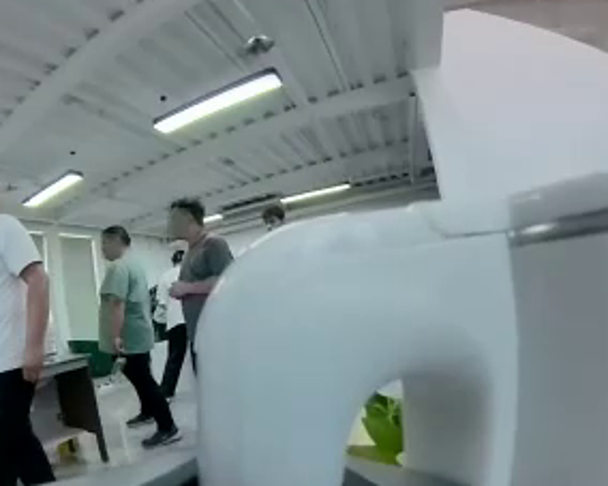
Query: Tell me which of the surface at (424, 193) and the surface at (170, 176) is more distant from the lens. Reply in plain English.
Result: In this photo, of the surface at (424, 193) and the surface at (170, 176), the more distant one is the surface at (424, 193).
Query: Tell me which of the surface at (71, 382) and the surface at (13, 125) is more distant from the lens. Reply in plain English.
Result: In this photo, of the surface at (71, 382) and the surface at (13, 125), the more distant one is the surface at (13, 125).
Query: Tell me which of the surface at (255, 7) and the surface at (448, 174) is more distant from the lens. Reply in plain English.
Result: In this photo, of the surface at (255, 7) and the surface at (448, 174), the more distant one is the surface at (448, 174).
Query: Work out how far the surface at (525, 118) is from the camera's viewpoint. A rough figure will do. Reply in plain English.
Result: The surface at (525, 118) lies at roughly 2.8 meters from the camera.
Query: What is the Euclidean distance between the surface at (525, 118) and the surface at (448, 174)? A rough figure will do. Reply in plain English.
Result: Going straight from the surface at (525, 118) to the surface at (448, 174) covers 1.0 meters.
Query: Please give distance of the surface at (255, 7) from the surface at (71, 382). A rough figure will do. Reply in plain English.
Result: distance from the surface at (255, 7) to the surface at (71, 382) is roughly 2.9 meters
Query: How much is the distance from the surface at (424, 193) to the surface at (170, 176)? A rough figure will do. Reply in plain English.
Result: Going straight from the surface at (424, 193) to the surface at (170, 176) covers 3.9 meters.
